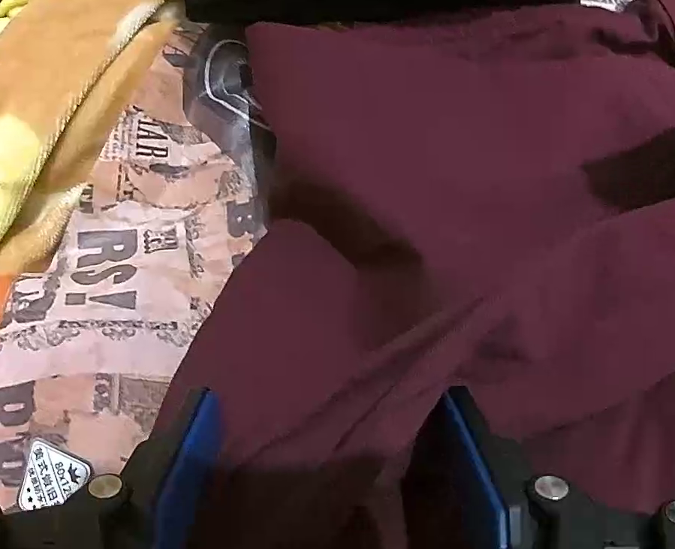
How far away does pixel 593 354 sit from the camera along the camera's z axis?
0.380 ft

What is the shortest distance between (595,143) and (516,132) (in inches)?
1.48

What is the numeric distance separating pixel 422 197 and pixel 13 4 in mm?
275

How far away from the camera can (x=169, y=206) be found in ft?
0.662

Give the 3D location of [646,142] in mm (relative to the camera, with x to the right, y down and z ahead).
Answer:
(141, -61, 170)

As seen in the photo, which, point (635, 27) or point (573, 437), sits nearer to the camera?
point (573, 437)

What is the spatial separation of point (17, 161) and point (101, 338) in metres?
0.090

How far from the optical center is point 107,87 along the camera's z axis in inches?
7.43

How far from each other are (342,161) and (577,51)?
6.15 inches

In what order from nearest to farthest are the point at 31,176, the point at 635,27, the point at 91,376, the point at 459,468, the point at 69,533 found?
the point at 69,533
the point at 459,468
the point at 91,376
the point at 31,176
the point at 635,27

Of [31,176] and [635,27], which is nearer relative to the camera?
[31,176]

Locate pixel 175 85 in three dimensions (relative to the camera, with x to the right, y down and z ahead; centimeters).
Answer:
(-8.3, -9.8, 21.4)

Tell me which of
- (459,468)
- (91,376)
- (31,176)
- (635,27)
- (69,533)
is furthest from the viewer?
(635,27)

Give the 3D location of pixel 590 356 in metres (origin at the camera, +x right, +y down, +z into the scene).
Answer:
(0.072, 0.023, 0.116)

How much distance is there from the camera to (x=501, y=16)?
223 mm

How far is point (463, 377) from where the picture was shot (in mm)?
117

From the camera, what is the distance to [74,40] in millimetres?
183

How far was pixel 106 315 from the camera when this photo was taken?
0.158m

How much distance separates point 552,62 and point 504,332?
0.163 meters

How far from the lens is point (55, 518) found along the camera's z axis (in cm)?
6.4

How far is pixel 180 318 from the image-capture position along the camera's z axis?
6.71 inches

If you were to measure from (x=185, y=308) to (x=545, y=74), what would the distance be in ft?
0.657

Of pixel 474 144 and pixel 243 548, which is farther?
pixel 474 144
